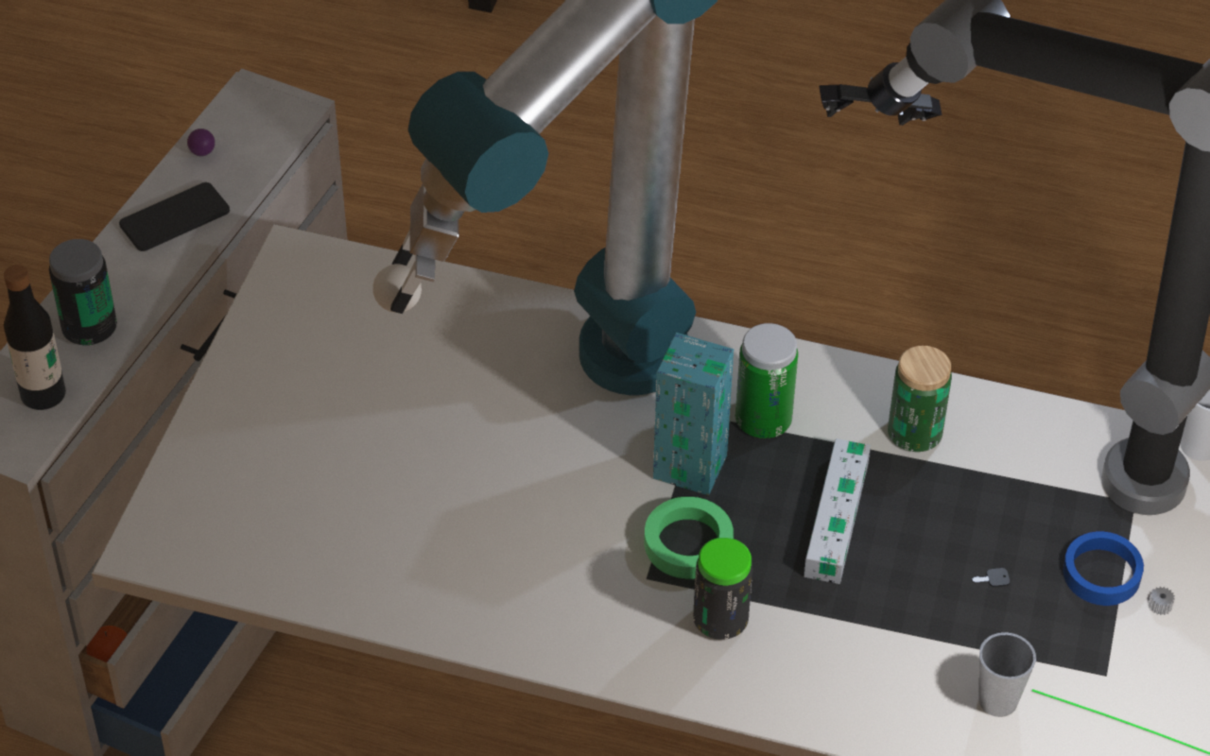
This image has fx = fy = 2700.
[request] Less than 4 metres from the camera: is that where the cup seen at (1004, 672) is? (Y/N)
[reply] Y
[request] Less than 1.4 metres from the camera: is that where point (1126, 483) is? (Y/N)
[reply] N
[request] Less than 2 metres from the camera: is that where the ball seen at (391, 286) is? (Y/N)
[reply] N
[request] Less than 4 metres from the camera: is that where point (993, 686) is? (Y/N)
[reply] Y
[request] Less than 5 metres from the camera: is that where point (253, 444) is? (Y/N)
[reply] Y
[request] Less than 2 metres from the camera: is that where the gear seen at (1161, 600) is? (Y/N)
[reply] N
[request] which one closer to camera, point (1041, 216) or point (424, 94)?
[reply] point (424, 94)
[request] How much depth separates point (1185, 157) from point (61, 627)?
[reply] around 0.73 metres
